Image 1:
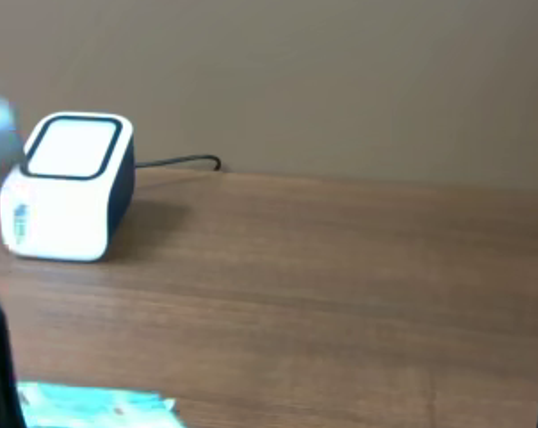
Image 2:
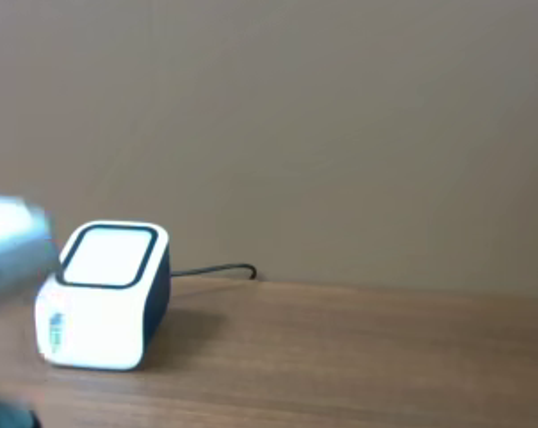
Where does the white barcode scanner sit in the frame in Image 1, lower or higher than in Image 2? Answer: higher
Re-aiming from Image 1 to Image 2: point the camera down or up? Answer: up
